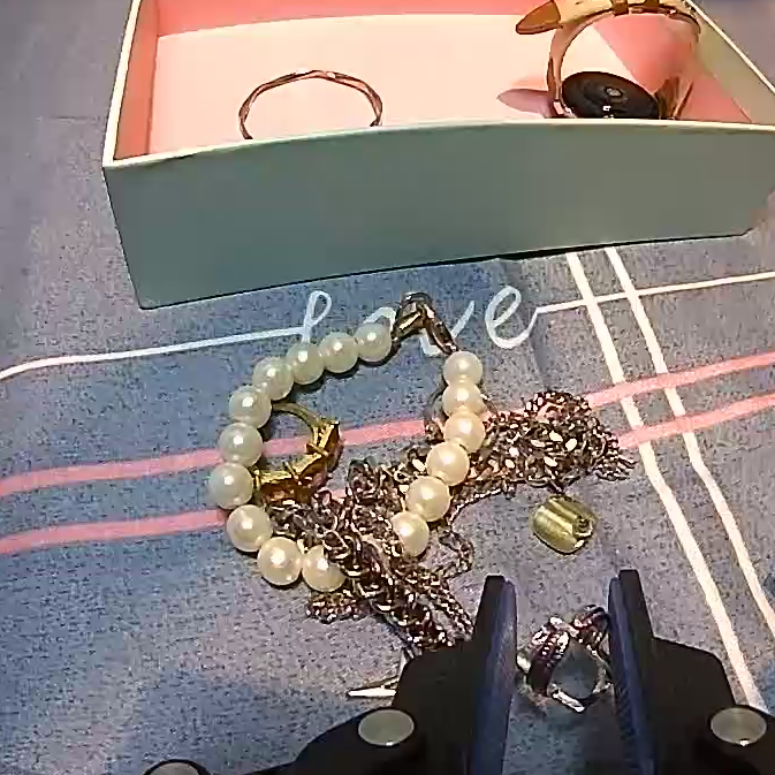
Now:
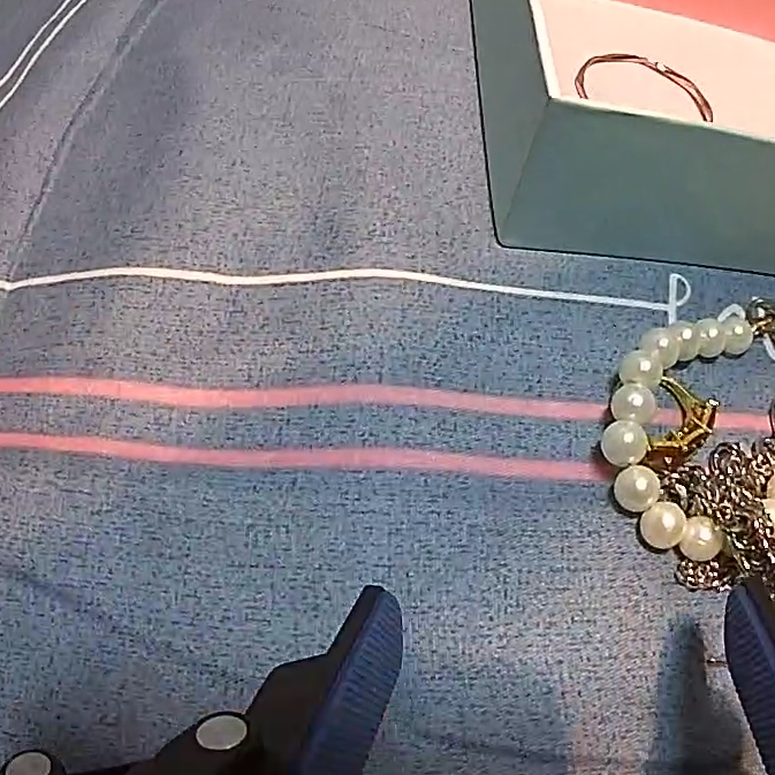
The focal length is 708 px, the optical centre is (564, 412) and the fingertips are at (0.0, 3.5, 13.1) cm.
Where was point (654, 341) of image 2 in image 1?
[262, 373]
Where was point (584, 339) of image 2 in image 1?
[211, 384]
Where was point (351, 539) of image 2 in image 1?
[15, 616]
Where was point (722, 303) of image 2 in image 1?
[368, 309]
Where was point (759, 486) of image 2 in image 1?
[396, 498]
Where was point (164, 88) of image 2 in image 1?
out of view
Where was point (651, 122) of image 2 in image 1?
[228, 154]
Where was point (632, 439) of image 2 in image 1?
[233, 480]
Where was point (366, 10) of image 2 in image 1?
[57, 102]
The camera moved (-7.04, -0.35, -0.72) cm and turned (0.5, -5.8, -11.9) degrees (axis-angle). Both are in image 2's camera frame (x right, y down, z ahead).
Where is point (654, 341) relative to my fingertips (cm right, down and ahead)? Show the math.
Match in image 1: (262, 373)
Lens distortion: large, but it mostly cancels out here
Without the rotation = (262, 373) rotated by (-0.5, 5.8, 11.9) degrees = (356, 329)
Parallax in x = 356 − 654 = -298 px
Pixels from centre = 356 − 564 = -208 px
Depth = (focal length × move right − pixels from centre × move ahead) / parallax = (708 × (-7.04) − (-208) × (-0.72)) / (-298) = (-4984.32 − 149.76) / (-298) = -5134.08 / (-298) = 17.2 cm
Right of the camera = (x − centre x) × depth / focal length = (654 − 564) × 17.2 / 708 = 2.2 cm
Down from the camera = (y − centre y) × depth / focal length = (341 − 412) × 17.2 / 708 = -1.7 cm
From the fingertips = (right, down, depth) − fingertips = (2.2, -1.7, 17.2) − (0.0, 3.5, 13.1) = (2.2, -5.2, 4.1) cm
Between the fingers? no
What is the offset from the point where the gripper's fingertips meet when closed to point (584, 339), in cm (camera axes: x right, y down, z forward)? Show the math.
Match in image 1: (211, 384)
Lens distortion: too large to triangulate
Depth ≈ 17.0 cm
Right of the camera = (x − centre x) × depth / focal length = (584 − 564) × 17.0 / 708 = 0.5 cm
Down from the camera = (y − centre y) × depth / focal length = (339 − 412) × 17.0 / 708 = -1.8 cm
From the fingertips = (right, down, depth) − fingertips = (0.5, -1.8, 17.0) − (0.0, 3.5, 13.1) = (0.5, -5.3, 3.9) cm
Between the fingers? no
